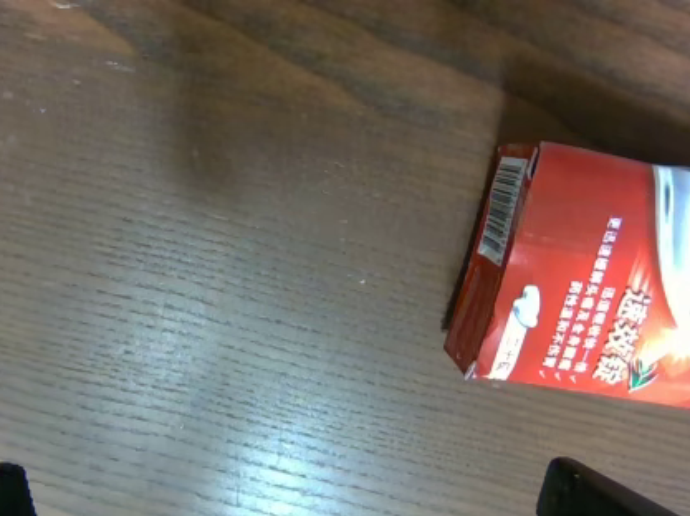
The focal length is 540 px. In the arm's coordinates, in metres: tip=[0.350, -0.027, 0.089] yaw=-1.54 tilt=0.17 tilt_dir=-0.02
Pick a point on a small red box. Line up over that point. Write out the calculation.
Small red box: pixel (634, 270)
Spot straight below the gripper: (267, 312)
Offset right in the image ≈ 0.103 m
Offset up in the image ≈ 0.026 m
Image right, in the arm's axes = (cos(yaw), sin(yaw)) = (cos(-1.54), sin(-1.54)) = (0.031, -1.000)
Image up, in the arm's axes = (-sin(yaw), cos(yaw)) = (1.000, 0.031)
Move = offset right × image right + offset up × image up = 0.103 × (0.031, -1.000) + 0.026 × (1.000, 0.031) = (0.029, -0.102) m
Goal = tip + move = (0.350, -0.027) + (0.029, -0.102) = (0.379, -0.129) m
Length of the move = √(0.029² + (-0.102)²) = 0.106 m
Lined up already (within 0.02 m)? 0.106 ≥ 0.02, so no
